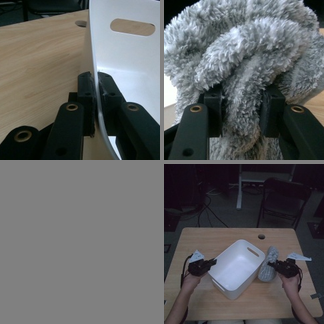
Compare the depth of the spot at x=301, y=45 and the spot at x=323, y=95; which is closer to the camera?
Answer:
spot at x=301, y=45
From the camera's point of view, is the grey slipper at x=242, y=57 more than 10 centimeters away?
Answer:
No
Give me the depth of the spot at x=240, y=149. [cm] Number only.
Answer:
8.5
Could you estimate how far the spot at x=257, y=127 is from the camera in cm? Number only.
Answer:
8.6
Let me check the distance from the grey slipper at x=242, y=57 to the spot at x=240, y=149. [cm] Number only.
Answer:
5.4
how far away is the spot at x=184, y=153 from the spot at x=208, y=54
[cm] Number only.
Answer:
5.0
